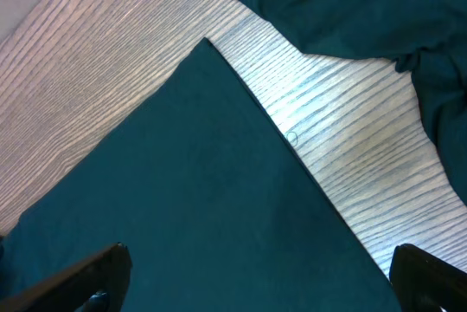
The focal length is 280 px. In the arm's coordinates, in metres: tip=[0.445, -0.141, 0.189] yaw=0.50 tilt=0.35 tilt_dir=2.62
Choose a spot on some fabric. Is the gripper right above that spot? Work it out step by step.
Fabric: at (463, 42)
Where the gripper would land: (297, 165)
Offset right in the picture ≈ 0.130 m
Offset up in the picture ≈ 0.106 m
Picture right, in the arm's axes = (cos(yaw), sin(yaw)) = (cos(0.50), sin(0.50)) = (0.878, 0.479)
Picture up, in the arm's axes = (-sin(yaw), cos(yaw)) = (-0.479, 0.878)
Move = offset right * picture right + offset up * picture up = 0.130 * (0.878, 0.479) + 0.106 * (-0.479, 0.878) = (0.063, 0.155) m
New position = tip + move = (0.445, -0.141) + (0.063, 0.155) = (0.508, 0.014) m
Length of the move = sqrt(0.063^2 + 0.155^2) = 0.167 m
Lined up (within 0.02 m)? 0.167 >= 0.02, so no
